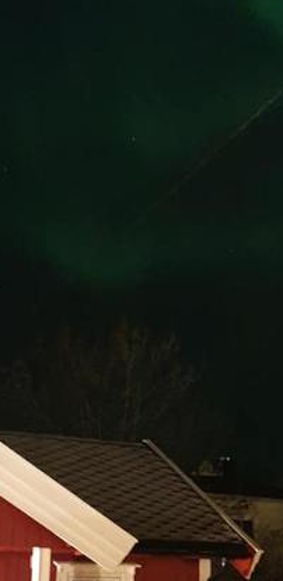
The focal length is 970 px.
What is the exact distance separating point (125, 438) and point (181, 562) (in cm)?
1818

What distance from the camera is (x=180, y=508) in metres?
13.3

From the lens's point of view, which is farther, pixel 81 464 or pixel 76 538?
pixel 81 464

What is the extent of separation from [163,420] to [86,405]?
283cm

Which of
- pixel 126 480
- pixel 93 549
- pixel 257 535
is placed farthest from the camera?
pixel 257 535

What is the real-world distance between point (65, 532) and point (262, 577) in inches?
631

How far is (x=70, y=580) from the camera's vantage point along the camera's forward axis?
37.1 feet

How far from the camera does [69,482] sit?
43.7 ft

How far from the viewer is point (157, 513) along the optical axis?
1293 cm

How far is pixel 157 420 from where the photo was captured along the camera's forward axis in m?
32.0

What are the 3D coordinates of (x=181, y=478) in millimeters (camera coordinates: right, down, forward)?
(614, 2918, 14772)

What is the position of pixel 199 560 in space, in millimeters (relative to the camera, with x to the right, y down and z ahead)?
(749, 3518, 12332)

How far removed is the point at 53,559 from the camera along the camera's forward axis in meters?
11.3

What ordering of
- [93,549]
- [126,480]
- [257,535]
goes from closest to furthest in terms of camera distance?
1. [93,549]
2. [126,480]
3. [257,535]

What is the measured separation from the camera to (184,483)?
574 inches

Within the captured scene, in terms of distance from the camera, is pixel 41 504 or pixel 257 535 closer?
pixel 41 504

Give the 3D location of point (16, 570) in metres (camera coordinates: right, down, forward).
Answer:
(-1.46, 3.29, 11.27)

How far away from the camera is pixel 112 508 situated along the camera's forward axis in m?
12.6

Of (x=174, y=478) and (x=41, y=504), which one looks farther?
(x=174, y=478)

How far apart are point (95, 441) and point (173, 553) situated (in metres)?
3.84

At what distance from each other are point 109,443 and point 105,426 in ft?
50.7

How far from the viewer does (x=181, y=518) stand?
12925 millimetres

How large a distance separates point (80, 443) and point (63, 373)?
54.6 feet
